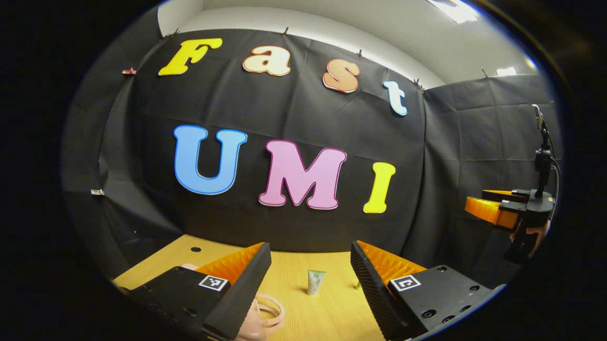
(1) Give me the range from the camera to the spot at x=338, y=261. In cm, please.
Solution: 72.4 cm.
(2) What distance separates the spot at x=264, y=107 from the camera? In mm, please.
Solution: 657 mm.
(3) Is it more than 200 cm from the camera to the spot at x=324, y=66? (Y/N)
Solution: N.
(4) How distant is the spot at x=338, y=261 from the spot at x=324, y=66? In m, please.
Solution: 1.148 m.
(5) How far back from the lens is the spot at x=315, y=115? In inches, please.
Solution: 27.9 in.
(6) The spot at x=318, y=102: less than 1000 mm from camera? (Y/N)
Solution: Y.
